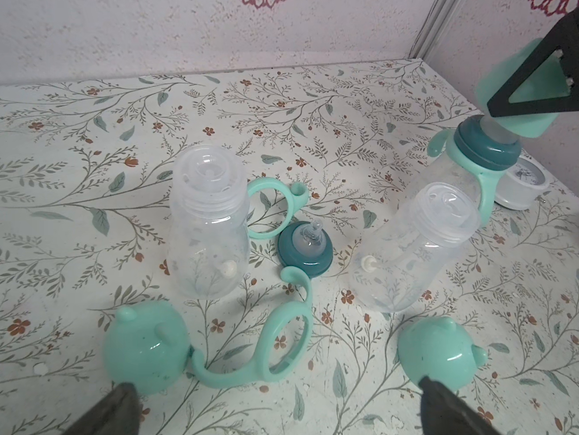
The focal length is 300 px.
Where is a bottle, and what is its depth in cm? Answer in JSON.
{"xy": [401, 258], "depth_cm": 27.2}
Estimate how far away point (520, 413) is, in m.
0.30
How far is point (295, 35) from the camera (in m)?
0.58
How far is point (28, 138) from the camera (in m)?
0.35
